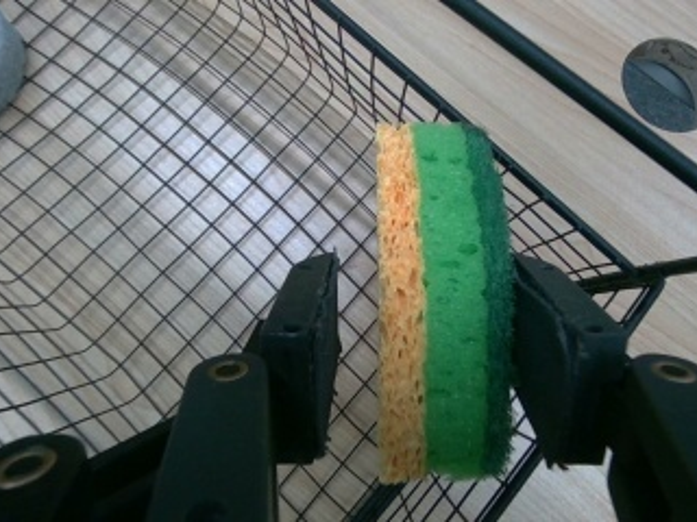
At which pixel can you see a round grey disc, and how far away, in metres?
(669, 85), 0.230 metres

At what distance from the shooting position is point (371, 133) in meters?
0.205

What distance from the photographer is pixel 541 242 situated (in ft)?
0.616

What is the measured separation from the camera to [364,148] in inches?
8.00

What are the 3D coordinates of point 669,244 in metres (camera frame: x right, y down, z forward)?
(0.142, -0.007, 0.199)

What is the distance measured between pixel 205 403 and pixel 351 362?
0.409 ft

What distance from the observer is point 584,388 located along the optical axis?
69mm

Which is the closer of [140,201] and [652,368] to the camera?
[652,368]

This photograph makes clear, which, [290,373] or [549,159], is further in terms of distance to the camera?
[549,159]

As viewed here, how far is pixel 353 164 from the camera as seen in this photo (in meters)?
0.201

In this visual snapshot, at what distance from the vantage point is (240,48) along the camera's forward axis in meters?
0.212

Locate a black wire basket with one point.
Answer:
[695, 177]

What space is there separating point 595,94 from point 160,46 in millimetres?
194

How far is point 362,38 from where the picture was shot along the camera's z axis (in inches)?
5.13

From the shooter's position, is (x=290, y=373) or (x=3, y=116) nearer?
(x=290, y=373)

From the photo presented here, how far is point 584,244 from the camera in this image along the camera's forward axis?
0.198 m

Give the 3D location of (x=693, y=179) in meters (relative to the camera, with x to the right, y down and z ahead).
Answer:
(0.060, -0.014, 0.077)

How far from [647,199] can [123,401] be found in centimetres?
23.5

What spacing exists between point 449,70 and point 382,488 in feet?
0.588
